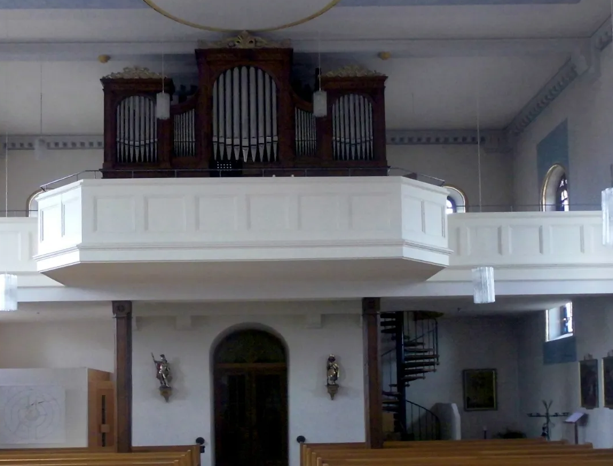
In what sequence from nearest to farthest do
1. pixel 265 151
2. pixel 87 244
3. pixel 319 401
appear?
1. pixel 87 244
2. pixel 265 151
3. pixel 319 401

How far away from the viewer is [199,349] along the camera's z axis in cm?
1994

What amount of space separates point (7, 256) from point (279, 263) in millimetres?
4134

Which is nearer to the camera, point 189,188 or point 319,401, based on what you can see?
point 189,188

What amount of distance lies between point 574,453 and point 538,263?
9.59 ft

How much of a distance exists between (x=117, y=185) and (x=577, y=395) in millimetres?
9317

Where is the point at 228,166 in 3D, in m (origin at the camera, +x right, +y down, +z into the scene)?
(-1.19, -1.03, 16.06)

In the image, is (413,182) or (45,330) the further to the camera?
(45,330)

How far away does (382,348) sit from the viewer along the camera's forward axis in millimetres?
21900

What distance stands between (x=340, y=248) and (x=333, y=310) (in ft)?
18.2

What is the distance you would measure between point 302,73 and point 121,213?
5.66 meters

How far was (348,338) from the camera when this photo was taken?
20108 mm

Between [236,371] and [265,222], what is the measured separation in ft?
24.7

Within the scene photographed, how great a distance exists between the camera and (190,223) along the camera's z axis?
13663 millimetres

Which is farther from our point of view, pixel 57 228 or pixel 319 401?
pixel 319 401

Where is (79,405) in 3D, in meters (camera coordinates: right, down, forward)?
(-3.88, 2.95, 17.88)

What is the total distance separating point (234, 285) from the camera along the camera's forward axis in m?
15.6

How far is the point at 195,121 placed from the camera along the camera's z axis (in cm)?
1633

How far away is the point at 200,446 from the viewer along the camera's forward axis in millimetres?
18289

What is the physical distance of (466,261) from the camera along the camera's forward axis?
15.5 m

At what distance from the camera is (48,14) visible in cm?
1518

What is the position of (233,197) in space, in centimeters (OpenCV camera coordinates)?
(-96, -46, 1381)

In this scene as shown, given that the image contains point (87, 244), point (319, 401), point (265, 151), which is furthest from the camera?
point (319, 401)
